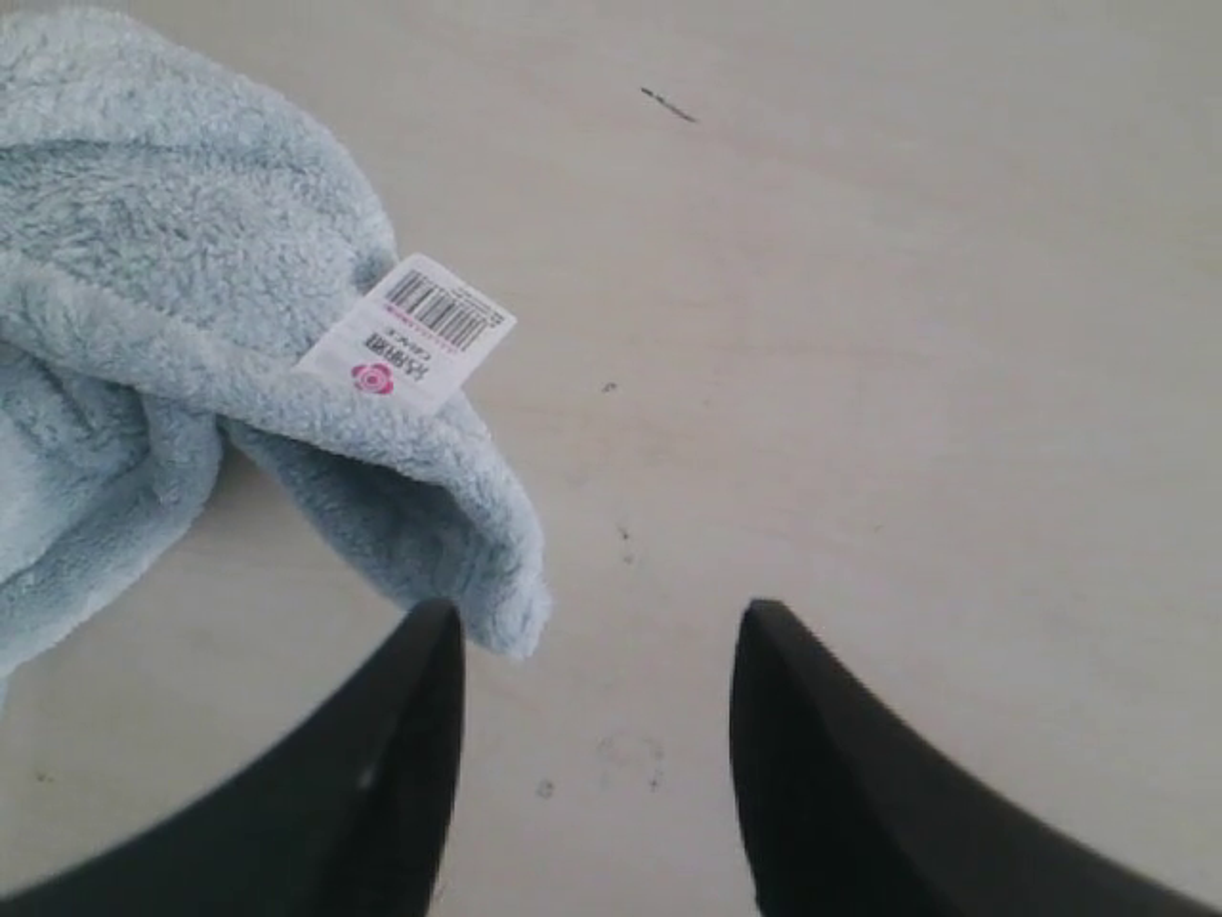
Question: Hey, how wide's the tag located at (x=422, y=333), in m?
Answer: 0.029

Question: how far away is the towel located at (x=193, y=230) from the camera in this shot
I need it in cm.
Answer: 20.1

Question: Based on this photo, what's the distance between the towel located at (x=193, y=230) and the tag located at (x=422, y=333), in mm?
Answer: 52

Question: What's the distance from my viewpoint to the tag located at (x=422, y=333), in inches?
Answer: 8.2

